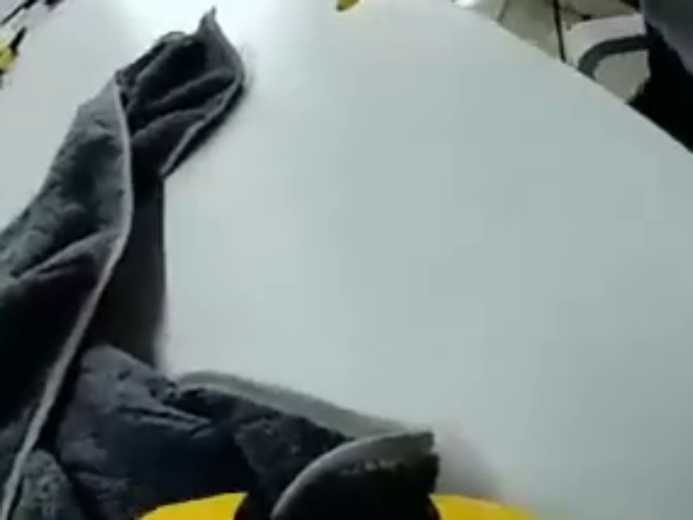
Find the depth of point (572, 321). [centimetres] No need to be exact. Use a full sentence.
Point (572, 321) sits 17 centimetres from the camera.
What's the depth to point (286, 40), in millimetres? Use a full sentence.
From where the picture was taken, point (286, 40) is about 409 millimetres away.
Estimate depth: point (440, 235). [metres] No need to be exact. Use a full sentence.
Point (440, 235) lies at roughly 0.22 metres from the camera.
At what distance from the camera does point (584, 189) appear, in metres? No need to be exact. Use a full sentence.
The estimated depth of point (584, 189) from the camera is 0.21 metres.
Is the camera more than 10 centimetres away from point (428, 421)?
yes
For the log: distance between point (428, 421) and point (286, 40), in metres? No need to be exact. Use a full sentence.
The distance separating point (428, 421) and point (286, 40) is roughly 0.35 metres.
